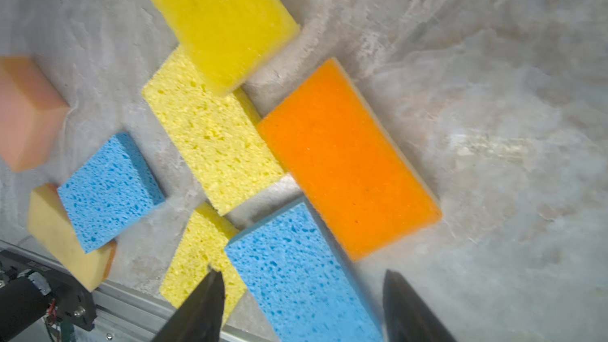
Cropping slivers off the image's upper edge, which object is lost sooner, the blue sponge seen at 302,286 or the orange sponge seen at 324,135?
The orange sponge
Viewed upside down, would the blue sponge seen at 302,286 look lower in the photo than the orange sponge seen at 324,135?
No
